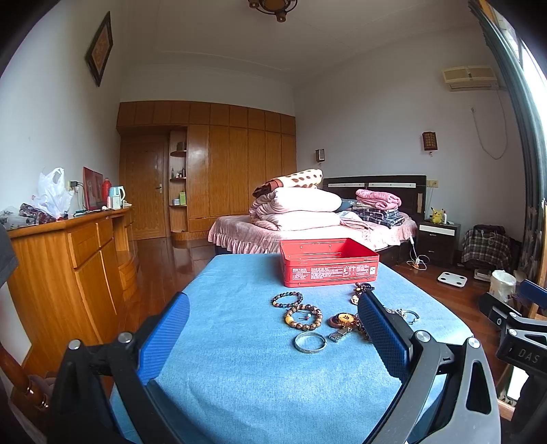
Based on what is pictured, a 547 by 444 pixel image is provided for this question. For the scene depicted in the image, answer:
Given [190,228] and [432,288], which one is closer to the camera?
[432,288]

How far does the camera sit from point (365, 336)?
28.2 centimetres

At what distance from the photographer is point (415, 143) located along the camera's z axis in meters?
2.15

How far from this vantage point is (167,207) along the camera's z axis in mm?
3650

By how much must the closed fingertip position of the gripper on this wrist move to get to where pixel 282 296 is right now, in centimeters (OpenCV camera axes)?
(1.9, 10.3, 30.9)

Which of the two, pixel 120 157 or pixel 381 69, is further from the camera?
pixel 120 157

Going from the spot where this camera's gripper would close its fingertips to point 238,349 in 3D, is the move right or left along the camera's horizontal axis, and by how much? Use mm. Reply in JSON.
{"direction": "left", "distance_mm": 51}

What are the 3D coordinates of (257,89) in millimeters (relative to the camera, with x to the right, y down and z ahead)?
(-341, -2993, 3650)

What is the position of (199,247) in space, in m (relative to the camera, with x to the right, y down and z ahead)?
(-1.154, 0.230, 3.118)

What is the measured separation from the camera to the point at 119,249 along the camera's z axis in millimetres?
1635

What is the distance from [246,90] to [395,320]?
4577mm

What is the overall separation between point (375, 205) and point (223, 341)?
202.7cm

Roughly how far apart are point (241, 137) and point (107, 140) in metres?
2.44

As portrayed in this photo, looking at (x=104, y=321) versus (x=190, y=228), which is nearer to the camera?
(x=104, y=321)

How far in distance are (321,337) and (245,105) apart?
14.157 feet

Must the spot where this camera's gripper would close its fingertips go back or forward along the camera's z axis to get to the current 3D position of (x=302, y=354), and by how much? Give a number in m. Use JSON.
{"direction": "forward", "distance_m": 0.130}

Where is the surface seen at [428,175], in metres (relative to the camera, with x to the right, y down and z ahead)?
(1.984, -0.731, 2.087)

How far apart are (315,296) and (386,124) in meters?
3.09

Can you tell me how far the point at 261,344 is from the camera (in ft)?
0.93

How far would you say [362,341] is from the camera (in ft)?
0.90

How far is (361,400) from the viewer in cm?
16.7

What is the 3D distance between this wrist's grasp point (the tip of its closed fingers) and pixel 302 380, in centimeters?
17.4

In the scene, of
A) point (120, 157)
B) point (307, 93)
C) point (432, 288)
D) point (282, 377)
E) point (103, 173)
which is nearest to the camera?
point (282, 377)

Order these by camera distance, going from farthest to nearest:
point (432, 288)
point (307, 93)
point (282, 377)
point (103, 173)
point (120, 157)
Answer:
point (307, 93) > point (120, 157) > point (103, 173) > point (432, 288) > point (282, 377)

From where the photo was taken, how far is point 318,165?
3.84m

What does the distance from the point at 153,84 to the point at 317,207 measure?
3.67 m

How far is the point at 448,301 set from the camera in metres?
1.10
